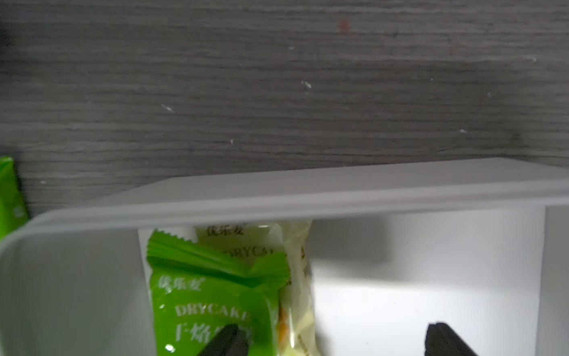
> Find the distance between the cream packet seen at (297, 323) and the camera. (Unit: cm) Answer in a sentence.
The cream packet seen at (297, 323) is at a depth of 11.2 centimetres.
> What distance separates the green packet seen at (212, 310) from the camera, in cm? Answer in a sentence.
The green packet seen at (212, 310) has a depth from the camera of 9.8 centimetres.
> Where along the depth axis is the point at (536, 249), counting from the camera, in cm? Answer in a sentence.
From the lens, the point at (536, 249) is about 10.3 centimetres away.
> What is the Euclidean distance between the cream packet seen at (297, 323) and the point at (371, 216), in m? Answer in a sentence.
In the real scene, the cream packet seen at (297, 323) and the point at (371, 216) are separated by 0.053 metres, point to point.
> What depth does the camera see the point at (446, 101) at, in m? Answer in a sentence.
The depth of the point at (446, 101) is 0.103 metres.
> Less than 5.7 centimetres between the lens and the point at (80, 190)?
no
